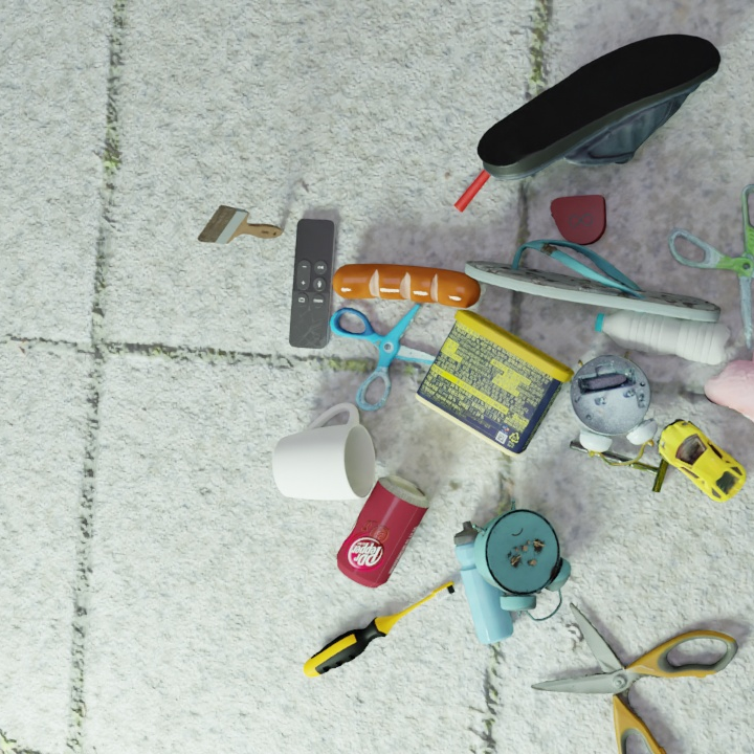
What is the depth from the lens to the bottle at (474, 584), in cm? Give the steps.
Opposite edges: (464, 522), (503, 640)
Physical size across the view ≈ 13.4 cm
Apparent size = √((503 − 464)² + (640 − 522)²) = 124 px
Focal length ≈ 960 px
Depth = focal length × physical size / apparent size = 960 × 13.4 / 124 = 103.7 cm
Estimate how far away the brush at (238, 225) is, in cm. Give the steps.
Opposite edges: (206, 224), (282, 231)
Physical size across the view ≈ 8.2 cm
Apparent size = √((282 − 206)² + (231 − 224)²) = 76 px
Depth = focal length × physical size / apparent size = 960 × 8.2 / 76 = 103.6 cm
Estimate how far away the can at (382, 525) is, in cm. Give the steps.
Opposite edges: (409, 482), (354, 581)
Physical size across the view ≈ 12.4 cm
Apparent size = √((409 − 354)² + (581 − 482)²) = 113 px
Depth = focal length × physical size / apparent size = 960 × 12.4 / 113 = 105.3 cm
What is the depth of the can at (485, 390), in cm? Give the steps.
Opposite edges: (439, 351), (545, 415)
Physical size across the view ≈ 13.1 cm
Apparent size = √((545 − 439)² + (415 − 351)²) = 124 px
Depth = focal length × physical size / apparent size = 960 × 13.1 / 124 = 101.4 cm
